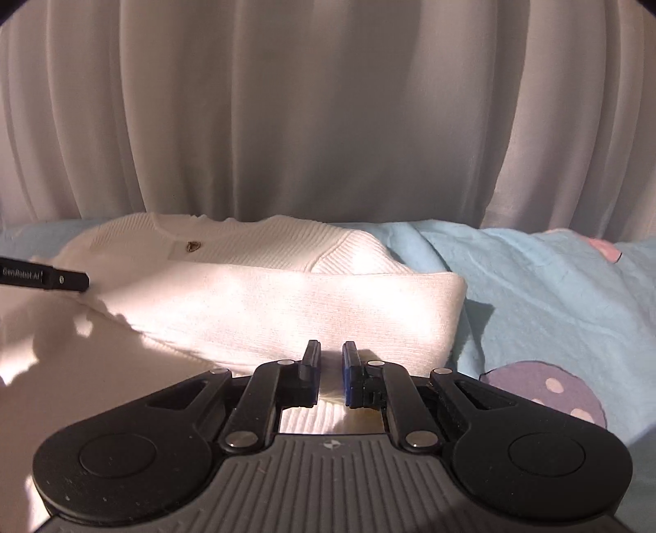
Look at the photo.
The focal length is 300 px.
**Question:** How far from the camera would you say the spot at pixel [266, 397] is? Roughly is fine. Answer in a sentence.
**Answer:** It's 74 mm away.

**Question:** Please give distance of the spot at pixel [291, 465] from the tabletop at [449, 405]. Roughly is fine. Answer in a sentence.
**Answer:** I can't tell, because I don't see any tabletop.

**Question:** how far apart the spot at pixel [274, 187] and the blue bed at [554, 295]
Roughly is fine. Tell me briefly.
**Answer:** Approximately 363 mm.

